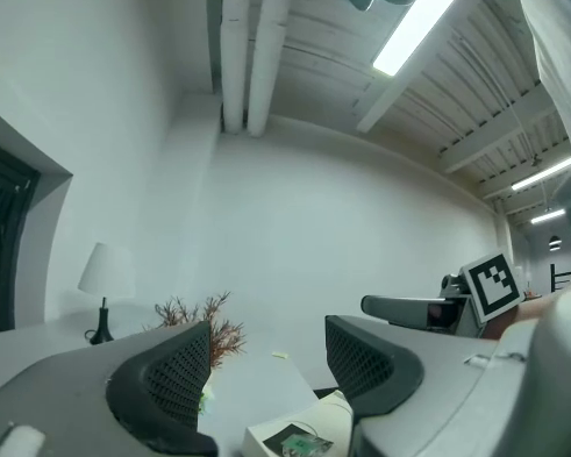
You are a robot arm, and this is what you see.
Going by depth from the camera, is point column 247, row 77 the nearer one relative to point column 372, row 114?
Yep.

Measure how far point column 372, row 114 and point column 394, row 130 are from each other. Reply in plain English.
0.69 m

Depth-wise, which is further back, point column 237, row 285 or point column 400, row 126? Reply in plain English.
Point column 400, row 126, it's more distant.

how about point column 258, row 276, is it farther than 3 m from the camera
Nope.

